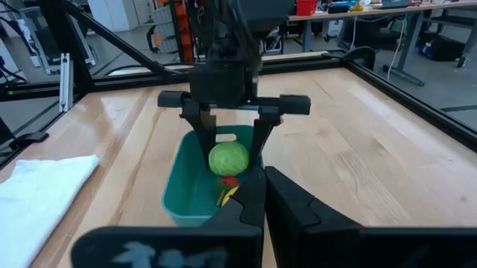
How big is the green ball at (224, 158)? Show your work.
True size ≈ 4.8 cm
Opposite edges: (209, 158), (248, 158)
Size in the image = 248 - 209 = 39 px
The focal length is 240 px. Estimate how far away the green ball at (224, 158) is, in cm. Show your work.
Depth = focal length · true size / size in the image = 240 · 4.8 / 39 = 29.5 cm
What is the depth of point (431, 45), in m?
3.315
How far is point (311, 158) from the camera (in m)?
0.364
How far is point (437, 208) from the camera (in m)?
0.273
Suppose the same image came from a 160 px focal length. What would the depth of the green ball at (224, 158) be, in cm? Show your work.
Depth = focal length · true size / size in the image = 160 · 4.8 / 39 = 19.7 cm
